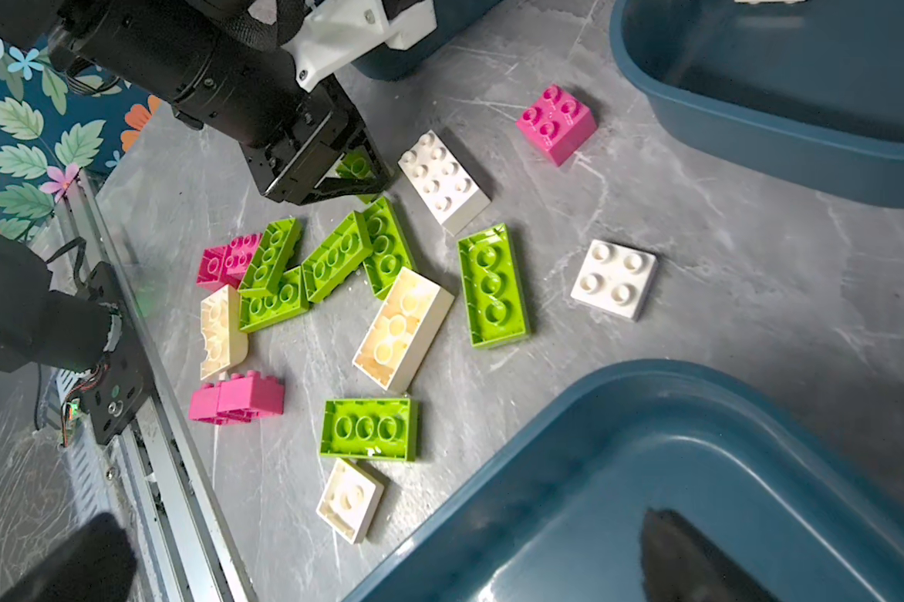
The lime oblong brick at pixel (281,236) sits toward which compass direction, east or west, if this photo was taken with the camera level and looking north?
=> West
Would the left-right distance between the lime oblong brick at pixel (281,236) and the pink brick at pixel (558,124) start shrinking if the lime oblong brick at pixel (281,236) rolled toward the right of the picture?
=> Yes
In standard image coordinates, where y grows downward, which of the pink brick at pixel (558,124) or the lime oblong brick at pixel (281,236) has the larger y value?
=> The lime oblong brick
